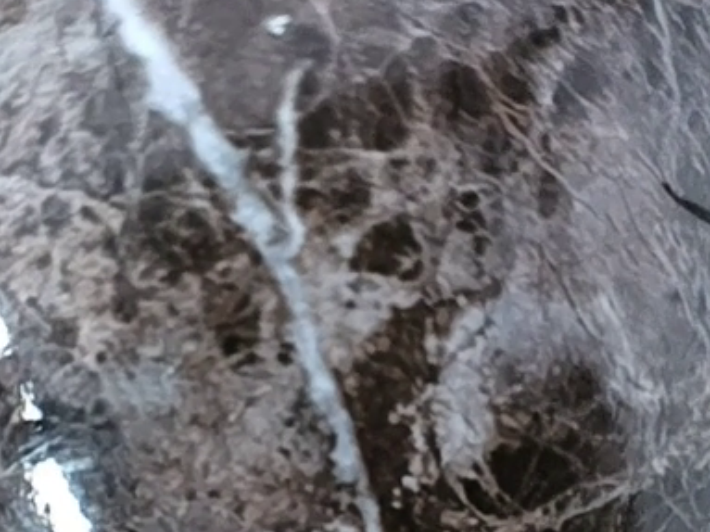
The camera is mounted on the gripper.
(1) Please tell me the depth of the point at (x=260, y=136) as seen from the camera. (in mm)
Solution: 86 millimetres
(2) For this image, is the point at (x=558, y=84) less than 200 millimetres away from the camera? Reply YES or NO.
Solution: YES
(3) How much distance separates the camera from the point at (x=30, y=73), in mm?
Solution: 80 millimetres
(4) How far into the scene is the point at (x=377, y=230), counting from the camera, in mm?
Solution: 88 millimetres
(5) Between the point at (x=41, y=221) and the point at (x=377, y=230), how far is it, in mm?
Solution: 47 millimetres
